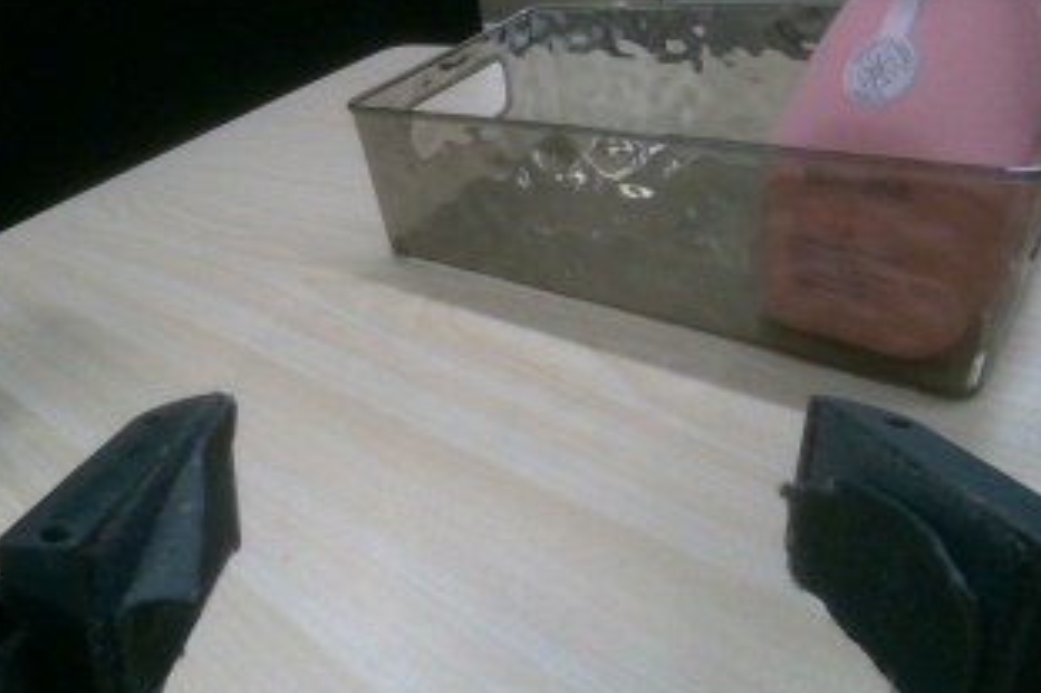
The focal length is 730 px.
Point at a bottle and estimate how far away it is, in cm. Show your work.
Position in the image: (932, 85)
Edges: (788, 101), (1022, 201)
Span in the image = sqrt((1022 - 788)^2 + (201 - 101)^2) = 254 px
Physical span: about 6.7 cm
Depth = focal length * physical span / span in the image = 730 * 6.7 / 254 = 19.3 cm
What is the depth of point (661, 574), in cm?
20.0
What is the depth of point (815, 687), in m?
0.169
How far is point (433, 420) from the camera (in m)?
0.267
